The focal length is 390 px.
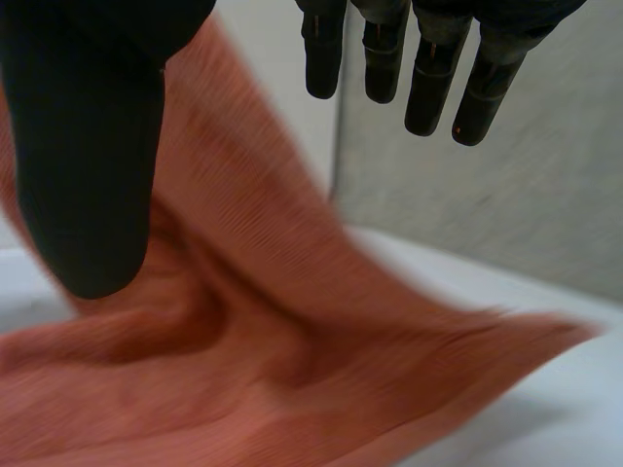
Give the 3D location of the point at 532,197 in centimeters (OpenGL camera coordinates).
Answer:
(31.7, 4.5, -53.6)

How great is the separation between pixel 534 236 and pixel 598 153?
13.1cm

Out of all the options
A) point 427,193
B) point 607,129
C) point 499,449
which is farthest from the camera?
point 427,193

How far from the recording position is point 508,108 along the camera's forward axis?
552mm

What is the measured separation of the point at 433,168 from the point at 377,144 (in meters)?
0.147

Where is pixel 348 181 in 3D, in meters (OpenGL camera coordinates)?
(0.090, 0.108, -0.850)

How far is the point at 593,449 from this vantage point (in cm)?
22.4

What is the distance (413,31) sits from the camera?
67.6cm

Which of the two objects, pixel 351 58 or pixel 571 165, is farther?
pixel 351 58

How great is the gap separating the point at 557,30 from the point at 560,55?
3.4 cm

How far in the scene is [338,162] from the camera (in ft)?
2.864

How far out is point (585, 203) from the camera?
484mm

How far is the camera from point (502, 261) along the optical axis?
1.895ft

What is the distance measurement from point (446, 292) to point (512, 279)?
0.137 metres

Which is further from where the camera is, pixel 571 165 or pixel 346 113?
pixel 346 113

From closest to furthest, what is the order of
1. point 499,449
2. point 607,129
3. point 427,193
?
point 499,449 → point 607,129 → point 427,193

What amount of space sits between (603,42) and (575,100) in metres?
0.068

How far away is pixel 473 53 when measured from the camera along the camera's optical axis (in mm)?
586

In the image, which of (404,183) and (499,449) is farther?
(404,183)

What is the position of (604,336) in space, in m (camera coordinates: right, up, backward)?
(0.297, -0.107, -0.382)

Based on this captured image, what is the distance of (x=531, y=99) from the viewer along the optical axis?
0.527 metres

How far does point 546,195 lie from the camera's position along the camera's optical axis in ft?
1.711

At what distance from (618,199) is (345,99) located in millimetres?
541
